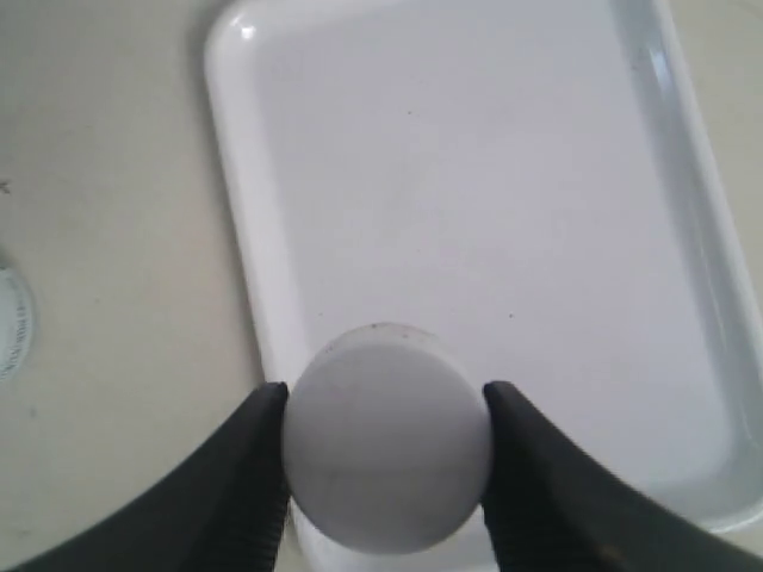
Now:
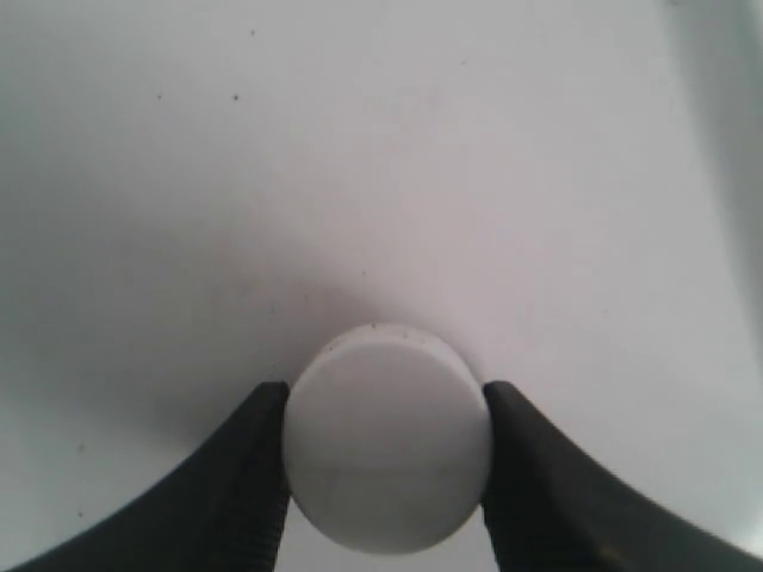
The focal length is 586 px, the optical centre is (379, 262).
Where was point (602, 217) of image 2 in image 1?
[595, 183]
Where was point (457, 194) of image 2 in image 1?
[519, 170]
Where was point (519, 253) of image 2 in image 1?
[550, 200]
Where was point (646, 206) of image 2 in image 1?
[619, 178]
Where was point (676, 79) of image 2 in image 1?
[636, 113]
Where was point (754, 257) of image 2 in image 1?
[676, 205]
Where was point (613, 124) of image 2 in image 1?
[602, 136]
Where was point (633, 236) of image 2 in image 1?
[611, 193]
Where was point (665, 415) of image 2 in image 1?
[626, 286]
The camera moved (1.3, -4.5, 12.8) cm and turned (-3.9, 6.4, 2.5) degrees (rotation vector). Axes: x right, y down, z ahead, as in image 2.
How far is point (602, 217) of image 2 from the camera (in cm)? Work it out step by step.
In image 1: (595, 183)
Lens distortion: small
Corrected for the turn = (595, 183) rotated by (3.9, -6.4, -2.5) degrees = (521, 138)
Shift in x = 521 - 602 = -81 px
Pixels from centre = 521 - 379 = 142 px
Depth = (focal length · move right - pixels from centre · move ahead) / shift = (586 · 1.3 - 142 · 12.8) / (-81) = (761.8 - 1817.6) / (-81) = -1055.8 / (-81) = 13.0 cm
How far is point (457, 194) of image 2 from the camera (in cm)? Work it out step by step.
In image 1: (519, 170)
Lens distortion: small
Corrected for the turn = (519, 170) rotated by (3.9, -6.4, -2.5) degrees = (448, 126)
Shift in y = 126 - 194 = -68 px
Pixels from centre = 126 - 262 = -136 px
Depth = (focal length · move down - pixels from centre · move ahead) / shift = (586 · (-4.5) - (-136) · 12.8) / (-68) = (-2637 - (-1740.8)) / (-68) = -896.2 / (-68) = 13.2 cm
